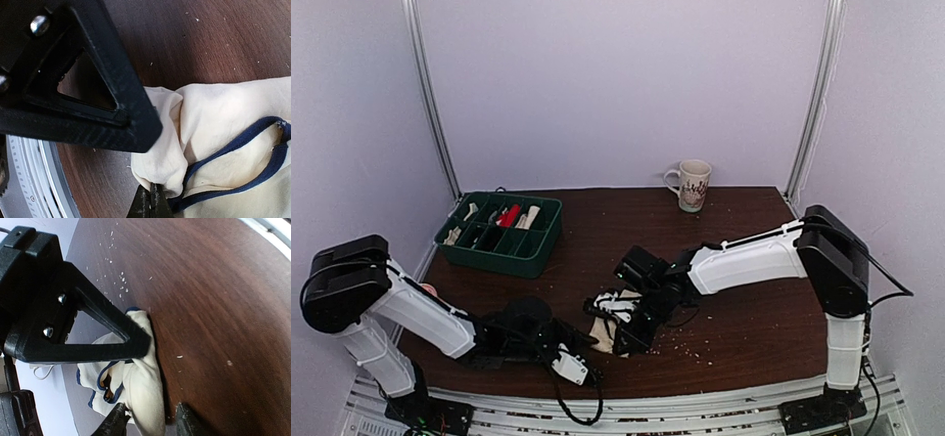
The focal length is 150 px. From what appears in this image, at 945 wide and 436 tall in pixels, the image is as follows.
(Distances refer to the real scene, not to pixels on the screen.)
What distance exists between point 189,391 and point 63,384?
0.647 meters

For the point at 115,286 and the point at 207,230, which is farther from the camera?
the point at 115,286

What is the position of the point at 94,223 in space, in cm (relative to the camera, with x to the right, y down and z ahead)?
(-11.5, -22.4, 25.0)

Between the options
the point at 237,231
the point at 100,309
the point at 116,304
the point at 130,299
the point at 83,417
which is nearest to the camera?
the point at 237,231

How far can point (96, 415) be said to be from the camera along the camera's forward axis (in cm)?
23.8

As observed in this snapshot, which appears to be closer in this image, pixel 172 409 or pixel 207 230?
pixel 207 230

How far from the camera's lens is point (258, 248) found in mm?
54

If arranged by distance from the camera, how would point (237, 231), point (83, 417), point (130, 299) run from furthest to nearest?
1. point (83, 417)
2. point (130, 299)
3. point (237, 231)

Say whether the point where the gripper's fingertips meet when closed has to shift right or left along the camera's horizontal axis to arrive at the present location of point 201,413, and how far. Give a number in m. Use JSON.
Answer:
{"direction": "right", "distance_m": 0.031}

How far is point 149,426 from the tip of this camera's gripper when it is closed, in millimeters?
13

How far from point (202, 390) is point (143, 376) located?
1.56 inches

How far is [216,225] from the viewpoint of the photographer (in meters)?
0.070

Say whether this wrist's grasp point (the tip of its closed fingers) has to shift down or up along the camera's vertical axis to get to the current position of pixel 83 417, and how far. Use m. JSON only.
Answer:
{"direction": "down", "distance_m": 0.168}

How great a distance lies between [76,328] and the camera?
0.315m

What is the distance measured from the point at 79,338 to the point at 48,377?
433 mm

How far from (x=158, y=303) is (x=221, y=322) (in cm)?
5.0

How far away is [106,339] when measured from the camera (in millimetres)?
154

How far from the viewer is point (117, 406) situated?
0.280 feet

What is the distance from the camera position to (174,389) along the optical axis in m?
0.100

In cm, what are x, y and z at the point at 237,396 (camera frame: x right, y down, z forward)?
(4.6, 3.4, 6.6)

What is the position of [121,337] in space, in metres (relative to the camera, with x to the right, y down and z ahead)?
(-0.019, 0.004, 0.102)

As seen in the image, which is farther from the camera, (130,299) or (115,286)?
(115,286)

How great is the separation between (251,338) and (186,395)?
0.180 feet

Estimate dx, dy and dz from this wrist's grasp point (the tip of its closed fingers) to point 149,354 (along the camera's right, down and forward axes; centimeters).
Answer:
(-0.2, -3.7, 1.1)

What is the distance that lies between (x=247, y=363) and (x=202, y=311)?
0.125ft

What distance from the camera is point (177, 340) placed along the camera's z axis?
3.87 inches

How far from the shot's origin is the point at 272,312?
0.053 metres
